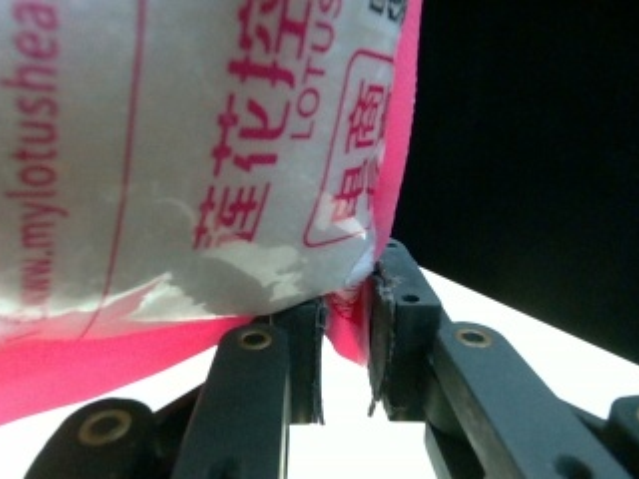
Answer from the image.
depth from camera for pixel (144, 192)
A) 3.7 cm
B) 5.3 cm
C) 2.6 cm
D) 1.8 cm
B)
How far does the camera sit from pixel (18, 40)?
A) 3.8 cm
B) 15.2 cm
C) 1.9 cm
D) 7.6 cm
A)
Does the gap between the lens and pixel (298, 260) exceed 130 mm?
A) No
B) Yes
A)
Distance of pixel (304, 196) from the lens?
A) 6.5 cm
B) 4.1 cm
A)
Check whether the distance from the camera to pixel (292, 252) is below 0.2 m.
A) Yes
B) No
A)
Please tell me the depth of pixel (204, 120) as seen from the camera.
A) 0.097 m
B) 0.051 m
B)
